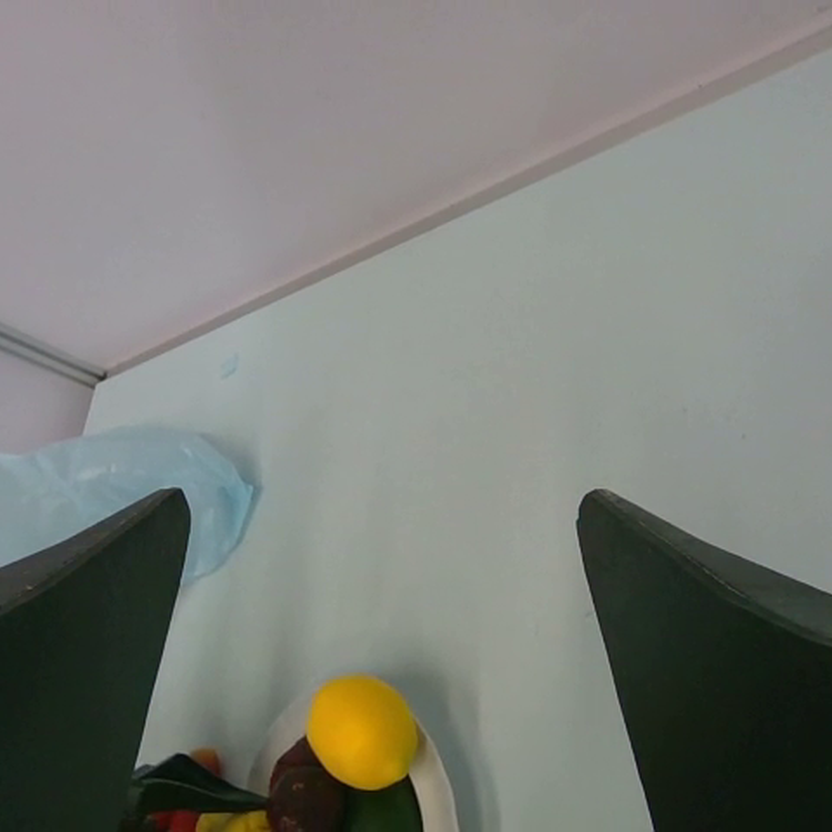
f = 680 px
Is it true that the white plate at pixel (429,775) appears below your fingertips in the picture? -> yes
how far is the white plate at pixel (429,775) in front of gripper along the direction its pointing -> 1.8 centimeters
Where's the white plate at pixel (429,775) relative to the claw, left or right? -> right
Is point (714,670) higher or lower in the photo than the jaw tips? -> lower
